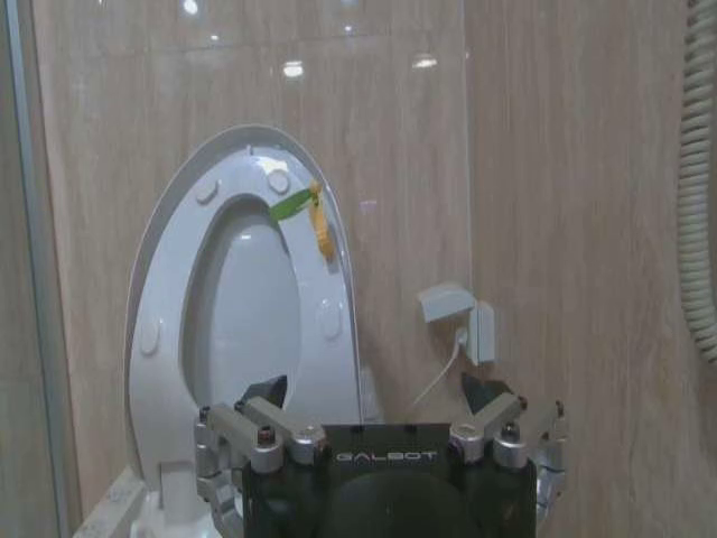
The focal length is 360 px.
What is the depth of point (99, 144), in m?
0.915
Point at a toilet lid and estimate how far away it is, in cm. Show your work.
Pixel: (240, 303)
Edge pixels: (128, 313), (352, 296)
Size in pixels = √((352 − 128)² + (313 − 296)²) = 225 px
True size ≈ 37.1 cm
Depth = focal length × true size ÷ size in pixels = 360 × 37.1 ÷ 225 = 59.4 cm
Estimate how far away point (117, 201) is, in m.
0.925
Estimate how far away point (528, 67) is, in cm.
60.1
